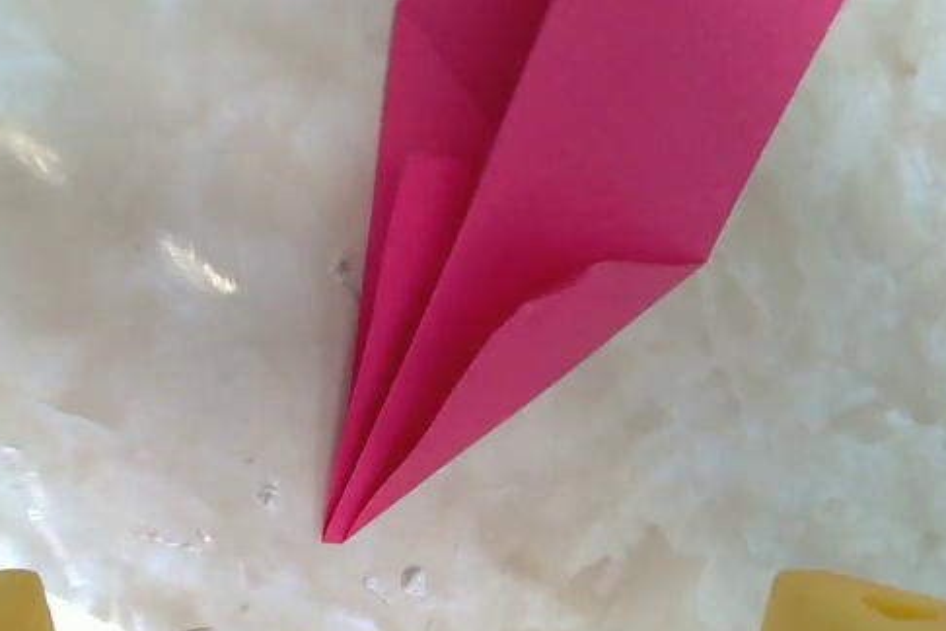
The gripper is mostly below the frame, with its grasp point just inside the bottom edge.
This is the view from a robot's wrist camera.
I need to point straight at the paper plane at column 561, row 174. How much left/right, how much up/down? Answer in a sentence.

Lining the jaws up with the paper plane at column 561, row 174 requires a translation of 38 mm to the right and 23 mm up.

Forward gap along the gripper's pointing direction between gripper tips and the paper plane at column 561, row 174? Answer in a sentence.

The along-axis distance from the fingertips to the paper plane at column 561, row 174 works out to 114 mm.

